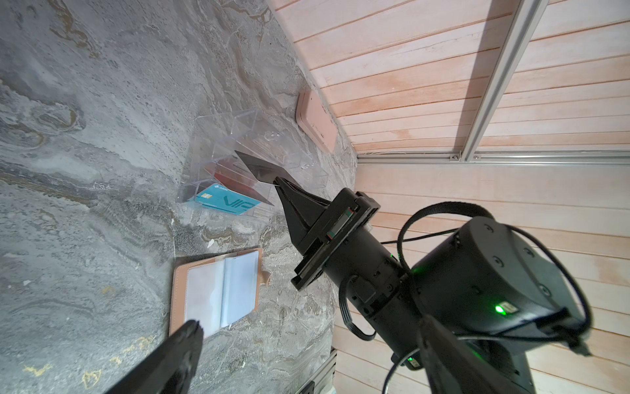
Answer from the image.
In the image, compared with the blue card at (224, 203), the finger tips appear lower.
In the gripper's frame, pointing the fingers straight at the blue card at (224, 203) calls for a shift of 0.11 m to the left and 0.04 m down.
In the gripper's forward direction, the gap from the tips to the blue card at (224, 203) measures 0.19 m.
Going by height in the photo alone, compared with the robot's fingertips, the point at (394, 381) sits lower.
